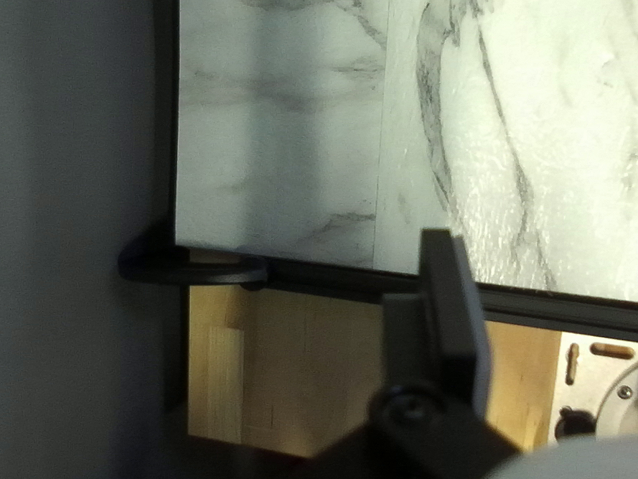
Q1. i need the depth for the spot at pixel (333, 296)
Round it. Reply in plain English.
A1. I'd estimate 0.56 m.

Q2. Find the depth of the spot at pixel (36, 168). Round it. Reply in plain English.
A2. Somewhere near 0.49 m.

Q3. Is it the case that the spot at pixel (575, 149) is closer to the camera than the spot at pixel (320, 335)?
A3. Yes.

